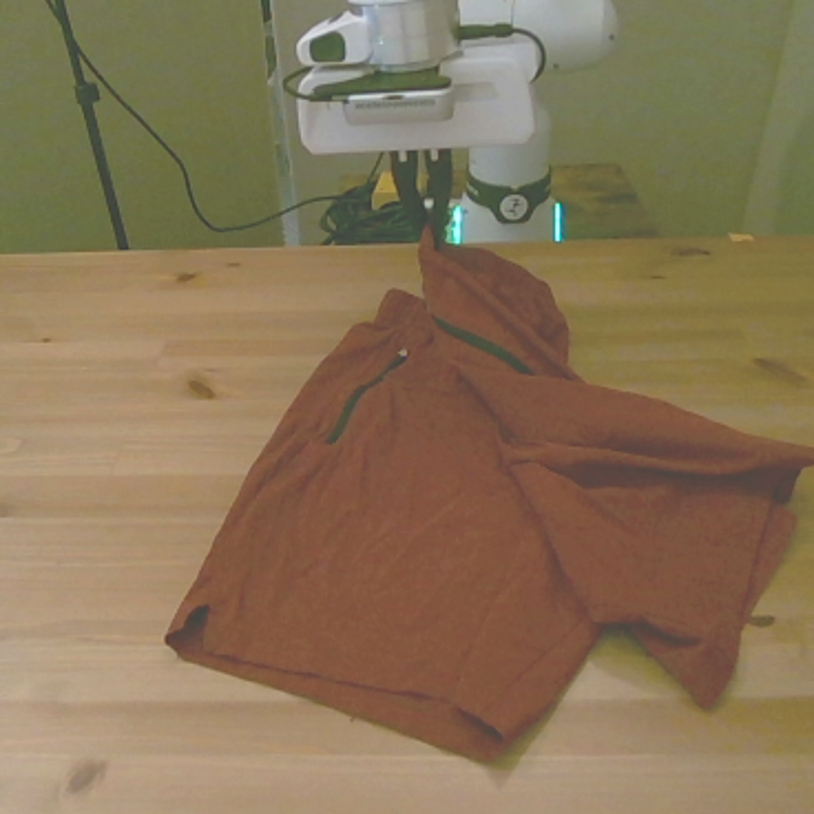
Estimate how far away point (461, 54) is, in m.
0.676
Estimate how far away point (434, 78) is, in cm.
68.7
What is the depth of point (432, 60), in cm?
66.3
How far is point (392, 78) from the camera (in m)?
0.681
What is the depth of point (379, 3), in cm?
65.2
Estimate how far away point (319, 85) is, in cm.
70.8
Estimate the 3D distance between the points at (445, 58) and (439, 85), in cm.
2.2
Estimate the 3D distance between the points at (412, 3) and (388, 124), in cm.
10.8
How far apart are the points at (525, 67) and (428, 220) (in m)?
0.158
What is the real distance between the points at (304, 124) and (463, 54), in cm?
14.8
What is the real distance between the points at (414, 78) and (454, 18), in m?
0.054
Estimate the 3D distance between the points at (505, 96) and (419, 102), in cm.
7.0
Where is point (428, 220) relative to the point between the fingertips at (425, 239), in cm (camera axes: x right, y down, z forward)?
0.1, -1.6, -2.4
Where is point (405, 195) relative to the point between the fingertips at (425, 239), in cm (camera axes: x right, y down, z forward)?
-1.9, -3.6, -3.2
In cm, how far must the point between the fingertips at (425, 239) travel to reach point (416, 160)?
8.3
